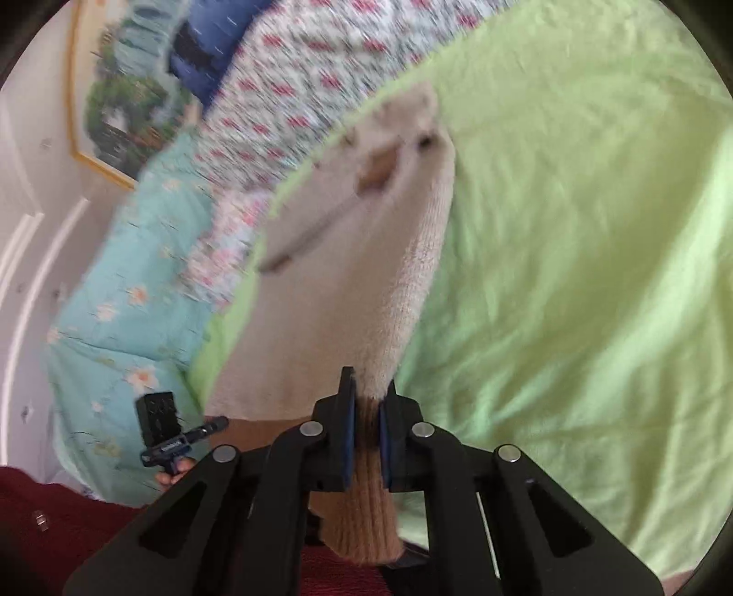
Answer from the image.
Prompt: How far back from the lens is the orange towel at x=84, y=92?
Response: I can't answer that: there isn't an orange towel in the photo.

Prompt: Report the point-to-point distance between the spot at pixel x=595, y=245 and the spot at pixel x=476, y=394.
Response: About 0.105 m.

